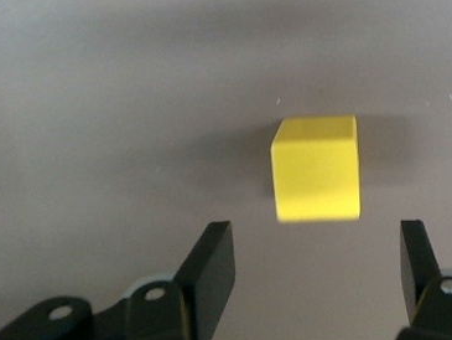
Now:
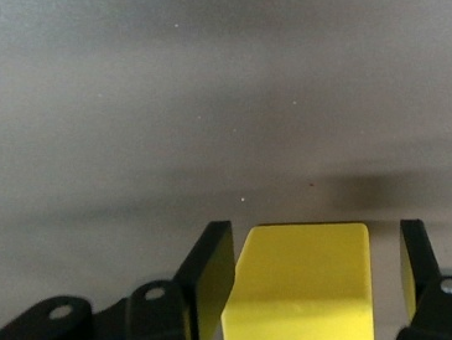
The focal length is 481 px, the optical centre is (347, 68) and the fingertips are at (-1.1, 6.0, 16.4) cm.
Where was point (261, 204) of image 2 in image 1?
[290, 105]
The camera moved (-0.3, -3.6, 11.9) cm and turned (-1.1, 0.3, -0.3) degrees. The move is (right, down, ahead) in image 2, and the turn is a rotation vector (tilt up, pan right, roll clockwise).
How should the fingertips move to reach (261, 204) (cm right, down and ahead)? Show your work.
In image 1: (290, 105)
Lens distortion: small
Without the rotation = (290, 105) rotated by (1.1, -0.3, 0.3) degrees = (287, 95)
Disparity in y = 95 − 204 = -109 px
Pixels from centre = 95 − 68 = 27 px
Depth = (focal length × move down − pixels from centre × move ahead) ÷ disparity = (481 × (-3.6) − 27 × 11.9) ÷ (-109) = (-1731.6 − 321.3) ÷ (-109) = -2052.9 ÷ (-109) = 18.8 cm
Right of the camera = (x − centre x) × depth ÷ focal length = (261 − 347) × 18.8 ÷ 481 = -3.4 cm
Down from the camera = (y − centre y) × depth ÷ focal length = (204 − 68) × 18.8 ÷ 481 = 5.3 cm
From the fingertips = (right, down, depth) − fingertips = (-3.4, 5.3, 18.8) − (-1.1, 6.0, 16.4) = (-2.3, -0.7, 2.4) cm
Between the fingers? no
